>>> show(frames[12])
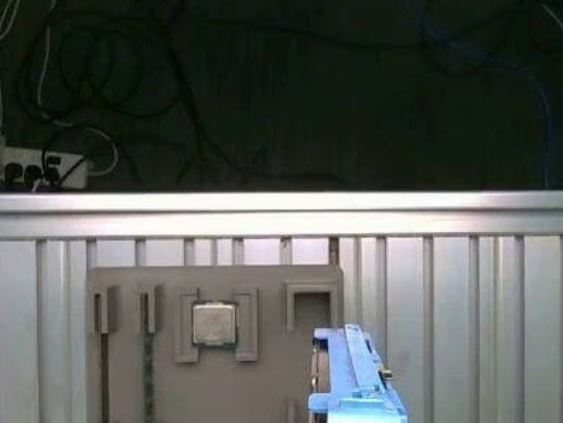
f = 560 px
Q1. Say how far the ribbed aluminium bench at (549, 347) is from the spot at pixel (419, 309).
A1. approx. 119 millimeters

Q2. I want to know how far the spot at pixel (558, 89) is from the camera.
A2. approx. 1287 millimeters

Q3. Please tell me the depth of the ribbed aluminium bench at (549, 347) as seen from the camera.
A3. approx. 460 millimeters

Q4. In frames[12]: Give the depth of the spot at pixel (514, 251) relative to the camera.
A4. approx. 465 millimeters

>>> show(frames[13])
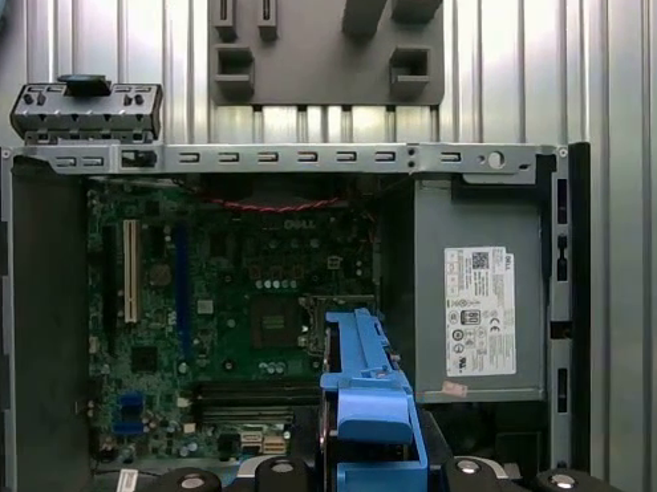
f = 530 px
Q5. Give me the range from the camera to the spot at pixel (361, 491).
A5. approx. 116 millimeters

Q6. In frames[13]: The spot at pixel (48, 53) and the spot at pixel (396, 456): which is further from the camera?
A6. the spot at pixel (48, 53)

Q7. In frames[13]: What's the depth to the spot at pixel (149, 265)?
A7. approx. 446 millimeters

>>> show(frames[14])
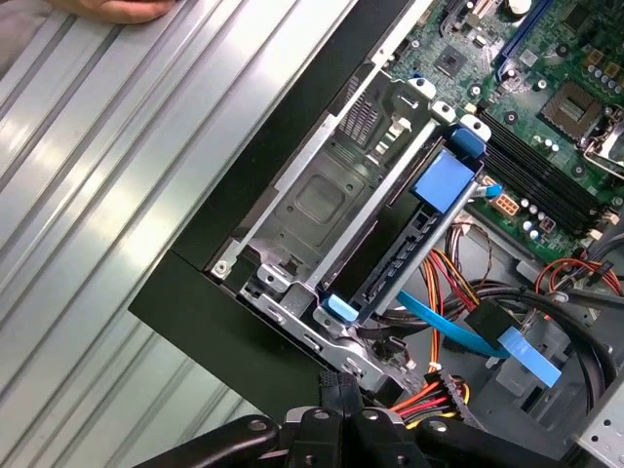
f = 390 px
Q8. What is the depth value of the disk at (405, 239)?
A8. approx. 199 millimeters

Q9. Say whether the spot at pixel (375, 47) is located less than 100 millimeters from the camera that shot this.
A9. nope

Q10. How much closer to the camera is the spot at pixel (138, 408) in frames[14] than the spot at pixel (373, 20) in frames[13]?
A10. 74 millimeters

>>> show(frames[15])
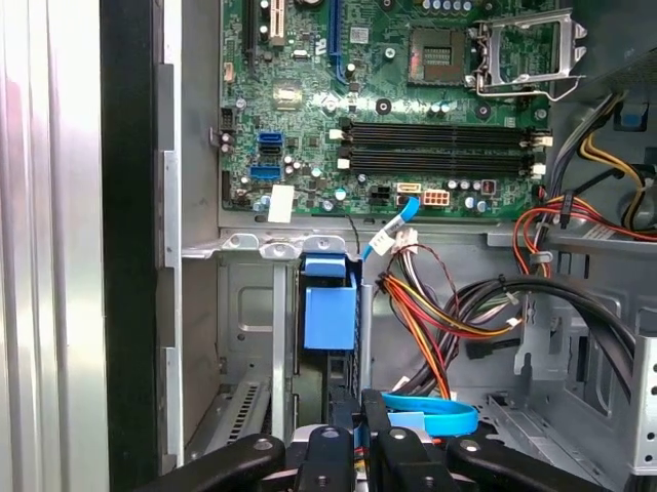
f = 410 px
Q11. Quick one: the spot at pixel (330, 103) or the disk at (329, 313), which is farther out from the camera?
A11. the spot at pixel (330, 103)

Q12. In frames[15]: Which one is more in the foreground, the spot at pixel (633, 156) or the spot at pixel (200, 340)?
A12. the spot at pixel (200, 340)

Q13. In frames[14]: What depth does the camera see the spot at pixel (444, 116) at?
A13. approx. 193 millimeters

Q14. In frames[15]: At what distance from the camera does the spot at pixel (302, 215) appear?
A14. approx. 311 millimeters

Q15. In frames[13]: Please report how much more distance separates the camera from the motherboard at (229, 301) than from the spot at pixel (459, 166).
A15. approx. 153 millimeters

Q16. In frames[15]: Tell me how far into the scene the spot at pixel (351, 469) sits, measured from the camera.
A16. approx. 94 millimeters

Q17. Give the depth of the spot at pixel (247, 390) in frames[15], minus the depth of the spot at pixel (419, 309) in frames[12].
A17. -161 millimeters

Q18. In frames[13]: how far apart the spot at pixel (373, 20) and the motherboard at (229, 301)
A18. approx. 266 millimeters

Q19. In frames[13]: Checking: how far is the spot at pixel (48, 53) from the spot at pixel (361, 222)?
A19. approx. 314 millimeters

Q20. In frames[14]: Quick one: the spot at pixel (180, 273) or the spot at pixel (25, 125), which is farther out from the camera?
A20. the spot at pixel (25, 125)

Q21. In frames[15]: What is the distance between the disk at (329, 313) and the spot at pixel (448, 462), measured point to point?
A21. approx. 77 millimeters

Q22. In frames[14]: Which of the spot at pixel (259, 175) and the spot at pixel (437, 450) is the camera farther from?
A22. the spot at pixel (259, 175)

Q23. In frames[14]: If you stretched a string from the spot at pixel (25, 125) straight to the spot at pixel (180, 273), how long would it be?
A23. approx. 291 millimeters

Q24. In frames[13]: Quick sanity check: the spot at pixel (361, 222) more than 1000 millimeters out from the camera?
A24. nope

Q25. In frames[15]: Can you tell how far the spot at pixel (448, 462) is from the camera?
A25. approx. 105 millimeters

